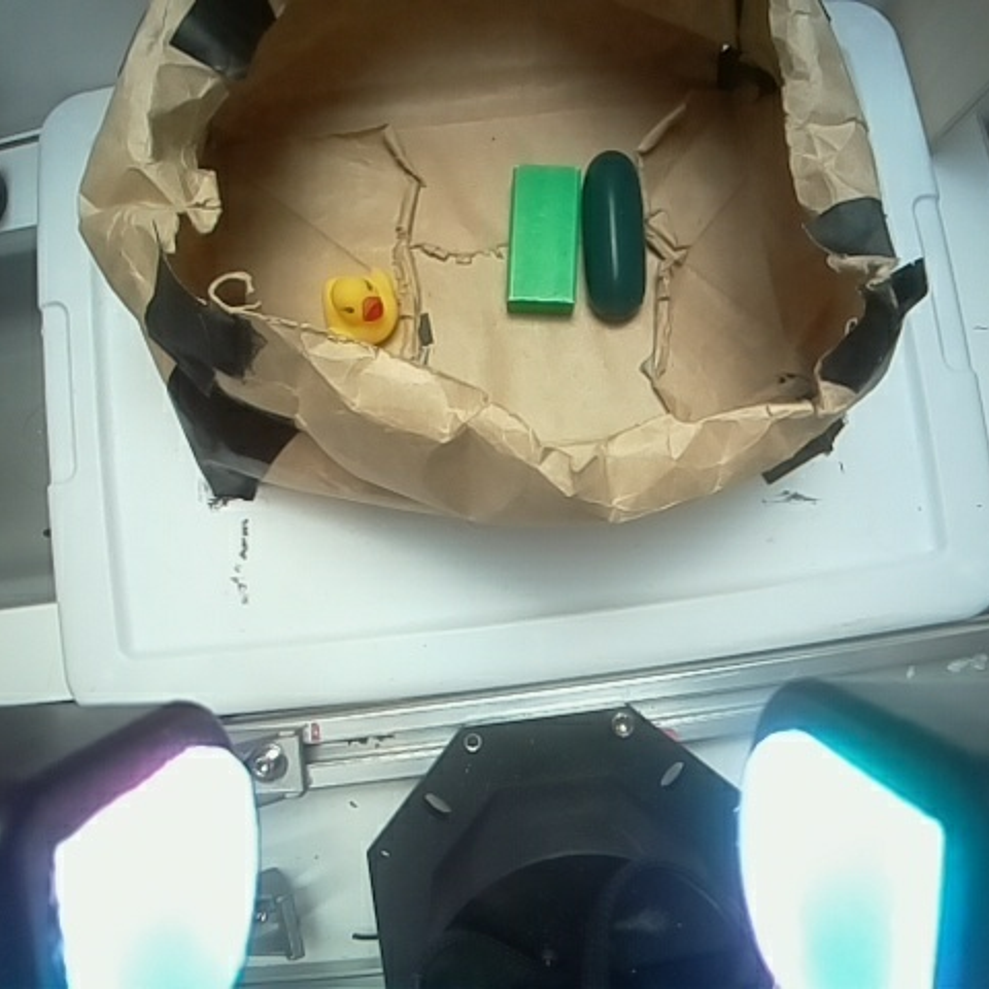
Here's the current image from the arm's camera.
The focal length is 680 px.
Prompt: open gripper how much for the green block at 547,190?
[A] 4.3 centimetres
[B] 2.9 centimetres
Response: [B]

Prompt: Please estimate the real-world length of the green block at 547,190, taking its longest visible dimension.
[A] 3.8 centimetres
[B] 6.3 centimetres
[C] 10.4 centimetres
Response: [B]

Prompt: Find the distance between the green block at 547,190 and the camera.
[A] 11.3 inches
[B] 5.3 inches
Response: [A]

